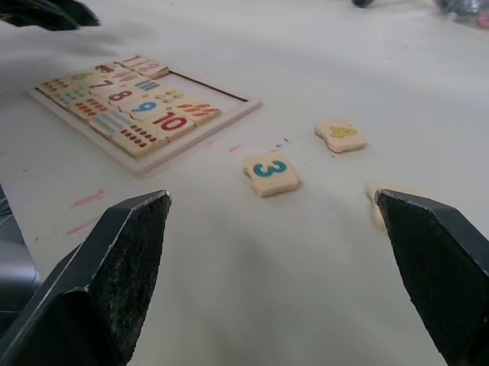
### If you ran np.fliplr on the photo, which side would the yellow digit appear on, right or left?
left

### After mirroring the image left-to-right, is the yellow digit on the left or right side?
left

